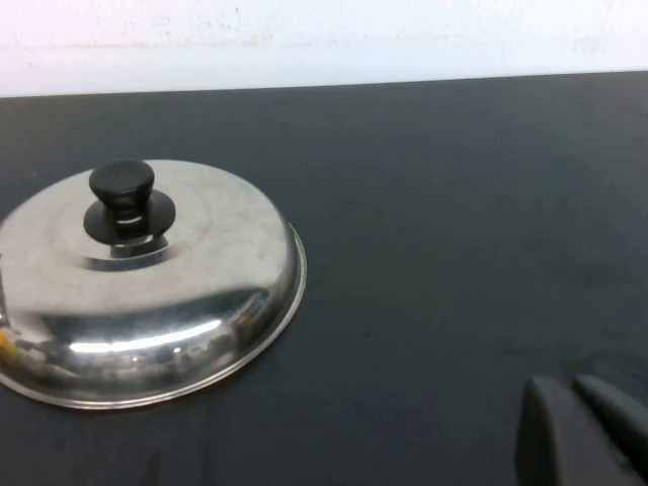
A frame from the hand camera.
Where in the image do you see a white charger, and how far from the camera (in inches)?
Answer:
I can't spot any white charger.
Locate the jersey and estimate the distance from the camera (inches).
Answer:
This photo doesn't show any jersey.
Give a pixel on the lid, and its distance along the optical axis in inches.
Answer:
(143,285), 14 inches
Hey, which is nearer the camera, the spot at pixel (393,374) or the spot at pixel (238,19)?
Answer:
The spot at pixel (393,374)
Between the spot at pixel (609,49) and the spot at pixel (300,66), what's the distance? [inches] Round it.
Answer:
13 inches
